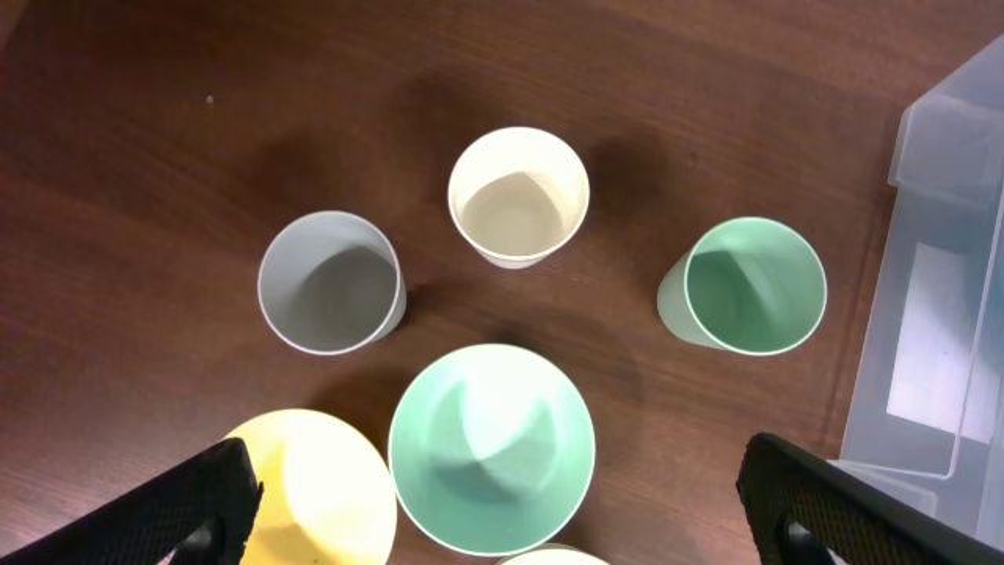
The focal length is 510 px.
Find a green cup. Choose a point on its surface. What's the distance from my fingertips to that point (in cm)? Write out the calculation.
Where the fingertips would meet: at (498, 464), depth ≈ 9.5 cm
Green cup: at (493, 441), depth ≈ 34.0 cm
Forward = object depth − fingertip depth = 34.0 − 9.5 = 24.5 cm
Right of the fingertips ≈ -0.6 cm
Down from the fingertips ≈ 7.1 cm
Distance = √(forward² + right² + down²) = √(24.5² + (-0.6)² + 7.1²) = 25.5 cm
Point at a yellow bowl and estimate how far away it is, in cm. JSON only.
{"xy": [325, 523], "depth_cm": 33.1}
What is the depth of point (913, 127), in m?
0.38
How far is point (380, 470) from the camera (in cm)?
31.2
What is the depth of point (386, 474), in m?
0.31
